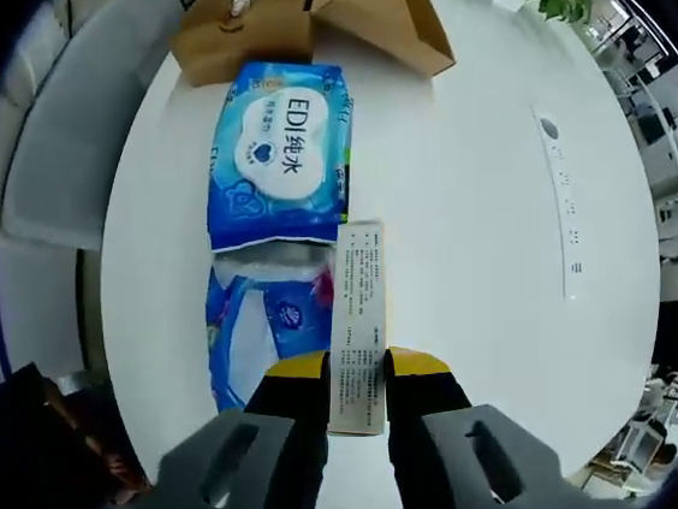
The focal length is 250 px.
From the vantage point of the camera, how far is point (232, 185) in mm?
174

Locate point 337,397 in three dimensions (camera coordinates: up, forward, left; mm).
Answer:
(-67, 105, 2)

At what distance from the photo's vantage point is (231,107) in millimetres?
185

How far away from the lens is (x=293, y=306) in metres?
0.159

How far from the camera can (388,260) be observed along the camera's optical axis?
0.710 feet

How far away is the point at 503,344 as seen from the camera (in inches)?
8.35

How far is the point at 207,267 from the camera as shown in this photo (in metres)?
0.209

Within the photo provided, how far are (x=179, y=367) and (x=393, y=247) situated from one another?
9.48 inches

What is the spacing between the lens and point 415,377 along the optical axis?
8.4 centimetres

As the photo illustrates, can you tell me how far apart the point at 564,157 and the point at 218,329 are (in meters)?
0.464

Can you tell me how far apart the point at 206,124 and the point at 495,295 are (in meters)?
0.354

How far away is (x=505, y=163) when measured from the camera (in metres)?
0.233

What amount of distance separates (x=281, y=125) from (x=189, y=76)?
168 millimetres

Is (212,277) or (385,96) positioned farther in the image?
(385,96)

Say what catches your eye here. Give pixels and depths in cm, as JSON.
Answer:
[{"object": "blue wipes pack", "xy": [283, 153], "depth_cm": 18.2}, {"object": "white printed pack", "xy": [360, 317], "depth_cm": 12.2}]

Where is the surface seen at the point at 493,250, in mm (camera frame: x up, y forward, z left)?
(2, 221, -155)

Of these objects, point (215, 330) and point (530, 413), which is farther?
point (530, 413)

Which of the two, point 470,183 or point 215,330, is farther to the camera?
point 470,183
